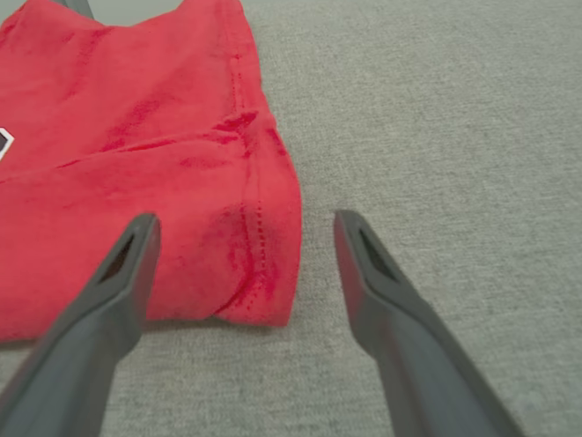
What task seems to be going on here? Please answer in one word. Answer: Folding
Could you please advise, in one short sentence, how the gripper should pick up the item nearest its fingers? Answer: Pinch the hem edge gently between the fingertips and lift slowly so the fabric doesn't snag.
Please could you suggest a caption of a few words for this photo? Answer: Gripper reaching for red fabric
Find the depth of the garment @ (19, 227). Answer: 15.3 centimeters
